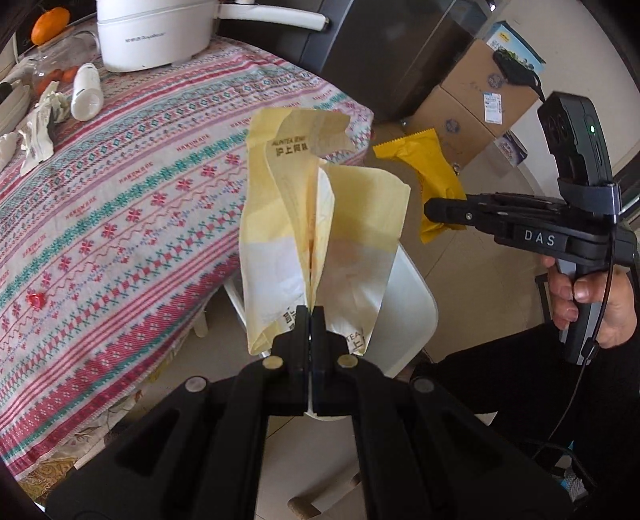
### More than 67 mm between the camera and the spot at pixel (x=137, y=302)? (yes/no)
Yes

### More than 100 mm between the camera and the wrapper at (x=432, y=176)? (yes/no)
Yes

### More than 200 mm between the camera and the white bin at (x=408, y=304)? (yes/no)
Yes

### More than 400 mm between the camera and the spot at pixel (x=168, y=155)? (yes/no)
No

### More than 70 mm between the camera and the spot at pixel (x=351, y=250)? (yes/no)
Yes

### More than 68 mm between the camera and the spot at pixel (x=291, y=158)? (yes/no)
Yes

